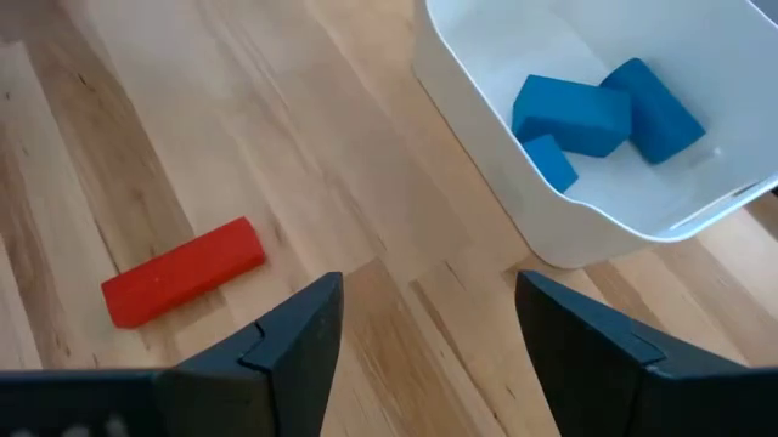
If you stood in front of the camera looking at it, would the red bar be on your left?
no
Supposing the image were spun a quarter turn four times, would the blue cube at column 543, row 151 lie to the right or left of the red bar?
right
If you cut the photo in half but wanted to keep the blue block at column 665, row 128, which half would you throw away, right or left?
left
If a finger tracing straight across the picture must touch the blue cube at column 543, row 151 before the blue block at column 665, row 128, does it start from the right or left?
left
